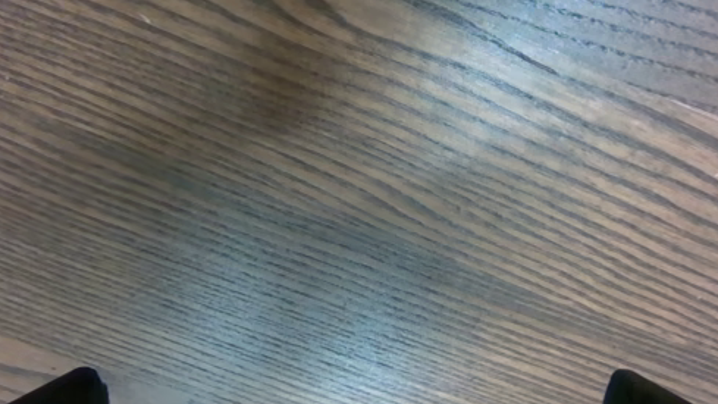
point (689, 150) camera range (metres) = 0.15
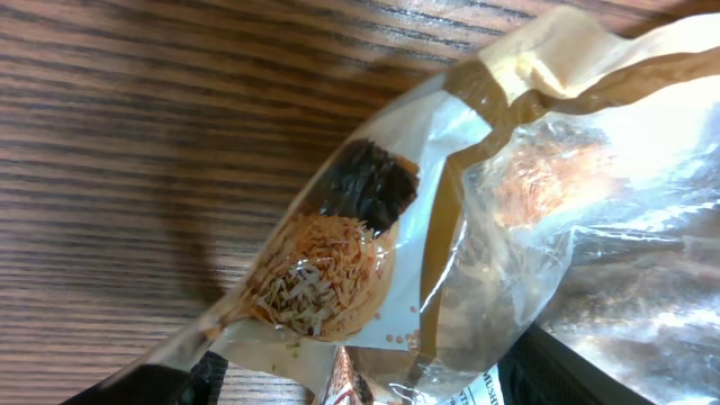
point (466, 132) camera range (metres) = 0.07
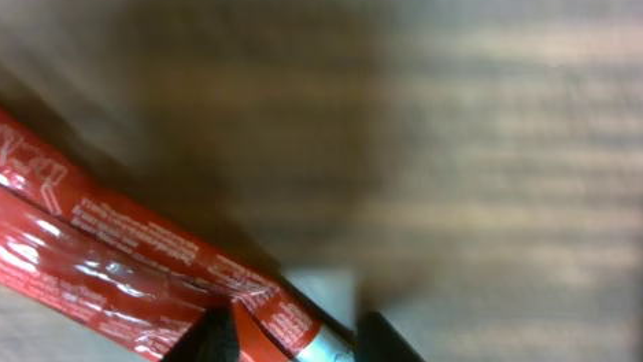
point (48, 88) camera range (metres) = 0.08
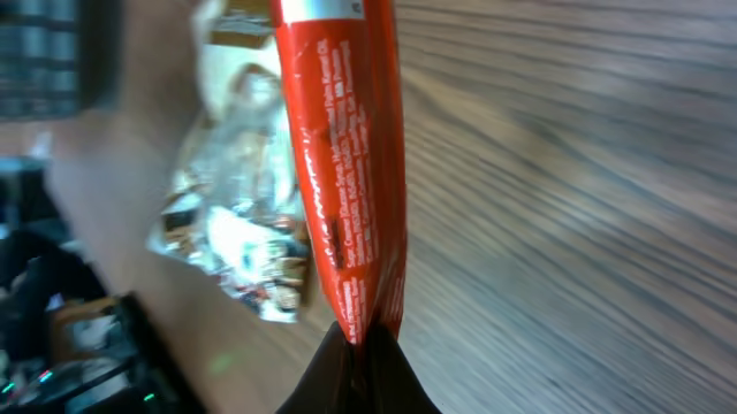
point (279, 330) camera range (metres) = 0.28
